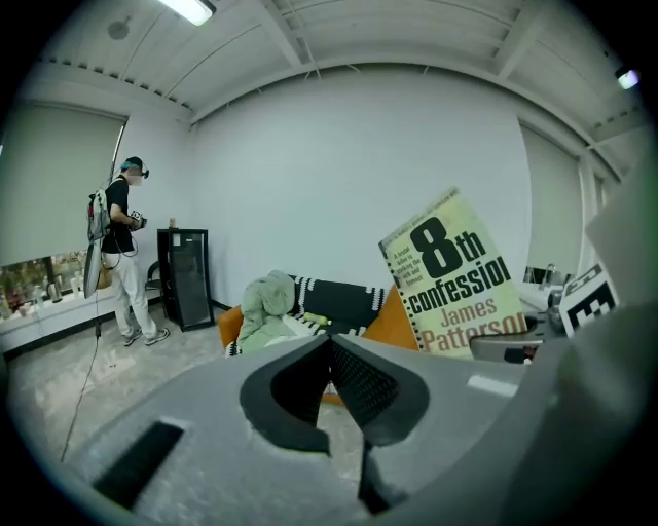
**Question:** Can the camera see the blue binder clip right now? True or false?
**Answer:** False.

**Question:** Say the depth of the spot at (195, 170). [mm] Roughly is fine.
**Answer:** 1668 mm.

